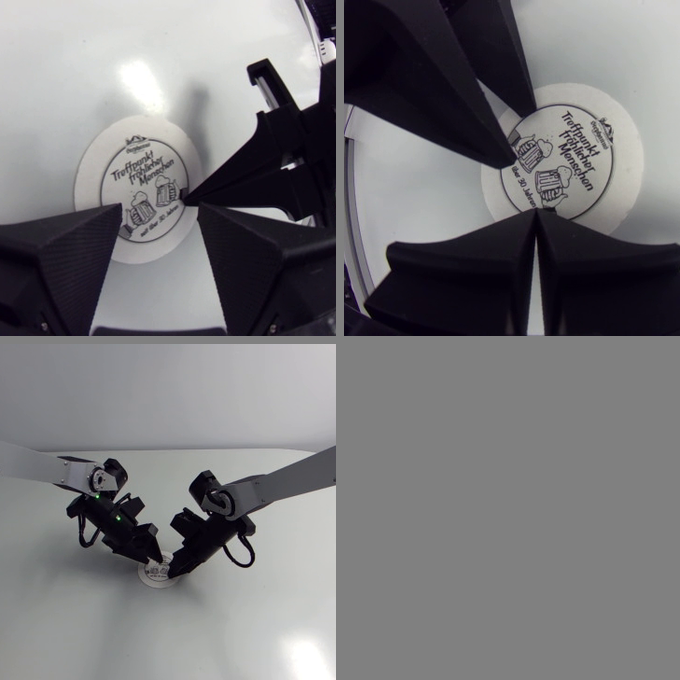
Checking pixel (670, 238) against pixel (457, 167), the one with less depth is pixel (670, 238).
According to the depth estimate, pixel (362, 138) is three hundred thirty-seven millimetres from the camera.
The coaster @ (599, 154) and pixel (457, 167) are one hundred four millimetres apart.
